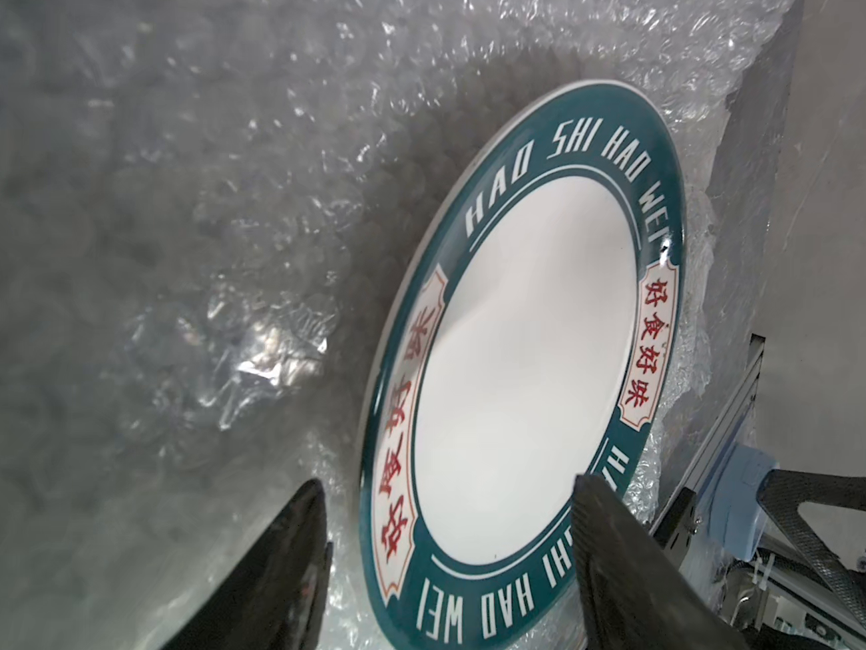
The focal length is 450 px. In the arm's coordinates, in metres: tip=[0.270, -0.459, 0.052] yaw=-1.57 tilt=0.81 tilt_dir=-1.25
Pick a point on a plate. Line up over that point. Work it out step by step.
Plate: pixel (524, 354)
Spot straight below the gripper: (400, 473)
Error right in the image ≈ 0.061 m
Error up in the image ≈ 0.007 m
Image right, in the arm's axes = (cos(yaw), sin(yaw)) = (cos(-1.57), sin(-1.57)) = (0.001, -1.000)
Image up, in the arm's axes = (-sin(yaw), cos(yaw)) = (1.000, 0.001)
Move = error right · image right + error up · image up = 0.061 · (0.001, -1.000) + 0.007 · (1.000, 0.001) = (0.007, -0.061) m
Target = tip + move = (0.270, -0.459) + (0.007, -0.061) = (0.277, -0.520) m
Distance to move = √(0.007² + (-0.061)²) = 0.061 m
Lined up to begin with (within 0.02 m)? 0.061 ≥ 0.02, so no
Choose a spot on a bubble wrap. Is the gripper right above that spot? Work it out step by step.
Bubble wrap: pixel (164, 91)
Spot straight below the gripper: (400, 473)
Error right in the image ≈ -0.037 m
Error up in the image ≈ 0.079 m
Image right, in the arm's axes = (cos(yaw), sin(yaw)) = (cos(-1.57), sin(-1.57)) = (0.001, -1.000)
Image up, in the arm's axes = (-sin(yaw), cos(yaw)) = (1.000, 0.001)
Move = error right · image right + error up · image up = -0.037 · (0.001, -1.000) + 0.079 · (1.000, 0.001) = (0.079, 0.037) m
Target = tip + move = (0.270, -0.459) + (0.079, 0.037) = (0.349, -0.422) m
Distance to move = √(0.079² + 0.037²) = 0.087 m
Lined up (within 0.02 m)? 0.087 ≥ 0.02, so no
